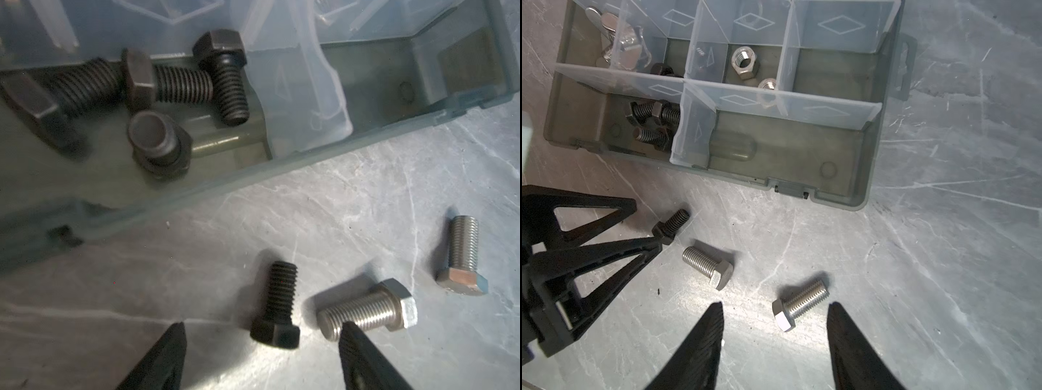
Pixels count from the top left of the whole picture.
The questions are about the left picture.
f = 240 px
> Fingertips to the black bolt at (276, 303): how far, in centimeters?
2.0 centimetres
